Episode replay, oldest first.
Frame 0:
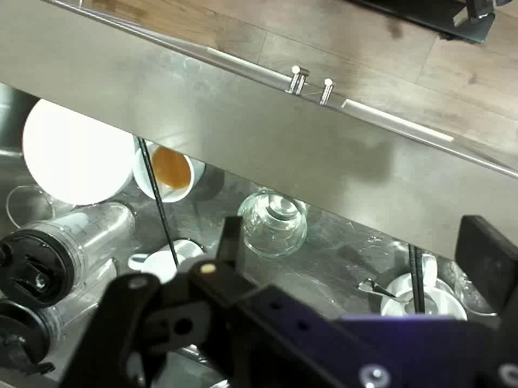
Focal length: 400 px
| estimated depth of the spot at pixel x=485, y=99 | 45.4 inches |
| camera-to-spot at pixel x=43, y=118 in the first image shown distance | 22.3 inches |
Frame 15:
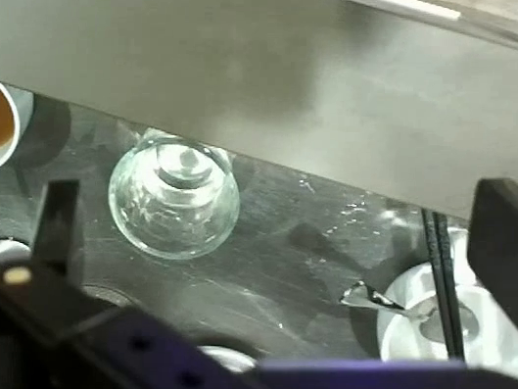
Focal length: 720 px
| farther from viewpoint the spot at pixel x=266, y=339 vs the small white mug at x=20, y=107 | The spot at pixel x=266, y=339 |
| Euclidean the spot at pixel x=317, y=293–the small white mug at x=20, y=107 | 11.7 inches |
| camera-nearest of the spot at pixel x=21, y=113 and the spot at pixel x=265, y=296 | The spot at pixel x=21, y=113 |
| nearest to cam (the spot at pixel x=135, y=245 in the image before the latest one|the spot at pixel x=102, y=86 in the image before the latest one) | The spot at pixel x=102, y=86 in the image before the latest one |
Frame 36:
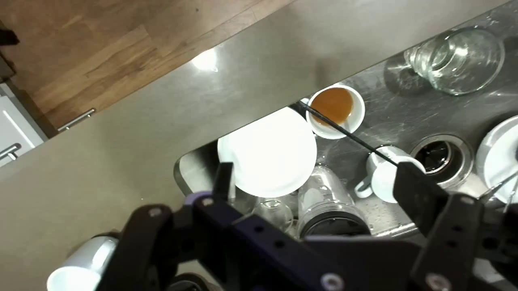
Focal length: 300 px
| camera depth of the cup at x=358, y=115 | 18.4 inches |
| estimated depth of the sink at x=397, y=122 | 20.8 inches |
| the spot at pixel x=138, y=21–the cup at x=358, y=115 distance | 42.1 inches |
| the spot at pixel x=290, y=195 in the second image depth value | 23.9 inches |
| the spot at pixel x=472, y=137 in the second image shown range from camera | 15.6 inches |
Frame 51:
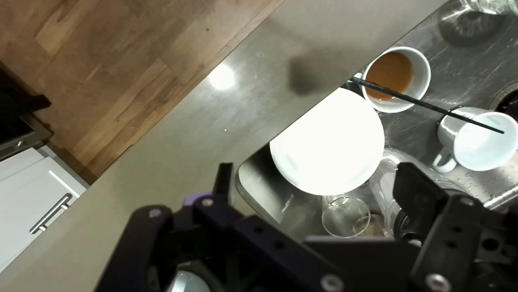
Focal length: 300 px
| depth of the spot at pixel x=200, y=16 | 44.7 inches |
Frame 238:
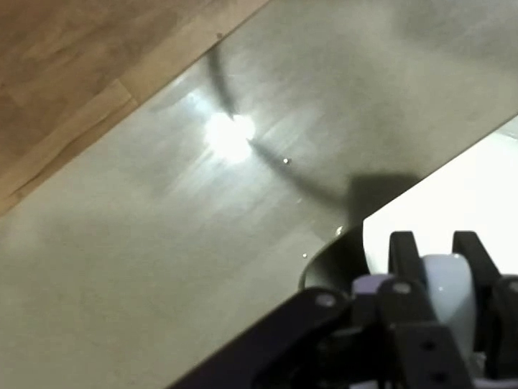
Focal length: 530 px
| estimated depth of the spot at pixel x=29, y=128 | 48.6 inches |
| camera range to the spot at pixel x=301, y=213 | 8.9 inches |
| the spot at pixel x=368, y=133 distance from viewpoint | 8.4 inches |
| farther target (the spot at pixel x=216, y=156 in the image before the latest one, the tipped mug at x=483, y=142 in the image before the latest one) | The tipped mug at x=483, y=142 in the image before the latest one |
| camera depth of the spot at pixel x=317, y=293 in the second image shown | 25.1 inches |
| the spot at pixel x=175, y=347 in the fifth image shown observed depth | 9.8 inches |
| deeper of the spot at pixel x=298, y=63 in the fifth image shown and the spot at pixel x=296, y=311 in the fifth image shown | The spot at pixel x=298, y=63 in the fifth image shown |
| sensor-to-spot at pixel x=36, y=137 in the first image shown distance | 22.5 inches |
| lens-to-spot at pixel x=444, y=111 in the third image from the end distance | 20.2 inches |
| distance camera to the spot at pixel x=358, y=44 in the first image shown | 47.2 inches |
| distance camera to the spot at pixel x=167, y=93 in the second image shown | 15.1 inches |
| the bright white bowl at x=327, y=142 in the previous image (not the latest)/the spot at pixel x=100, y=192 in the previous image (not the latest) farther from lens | The bright white bowl at x=327, y=142 in the previous image (not the latest) |
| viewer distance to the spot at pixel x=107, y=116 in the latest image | 47.2 inches |
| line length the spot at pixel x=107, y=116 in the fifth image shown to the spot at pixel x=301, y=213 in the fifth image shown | 41.1 inches |
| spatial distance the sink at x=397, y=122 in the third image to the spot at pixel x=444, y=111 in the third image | 3.0 inches |
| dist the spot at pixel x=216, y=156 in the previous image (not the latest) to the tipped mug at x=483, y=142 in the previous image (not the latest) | 14.9 inches |
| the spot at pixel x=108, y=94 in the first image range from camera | 16.2 inches |
